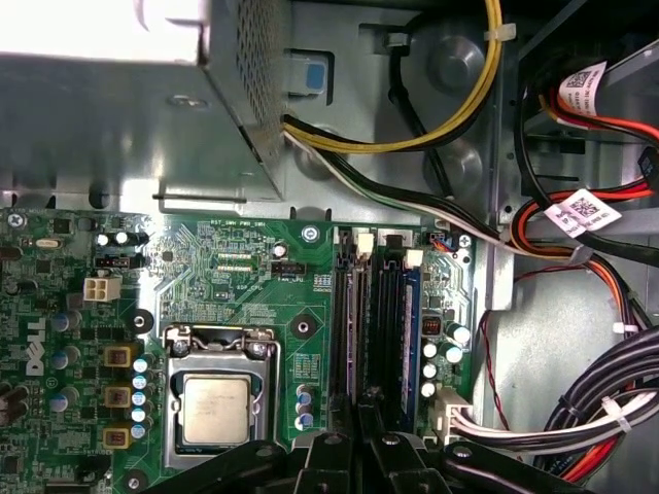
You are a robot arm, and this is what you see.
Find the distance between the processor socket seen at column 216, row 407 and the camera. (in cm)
It's 18.3 centimetres away.

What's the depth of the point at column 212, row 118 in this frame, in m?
Depth: 0.068 metres.

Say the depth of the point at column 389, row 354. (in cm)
17.6 centimetres, roughly.

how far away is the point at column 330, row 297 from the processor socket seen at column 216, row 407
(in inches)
2.8 inches

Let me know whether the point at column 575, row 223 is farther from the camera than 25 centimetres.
no

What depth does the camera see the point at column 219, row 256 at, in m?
0.188 metres, roughly.

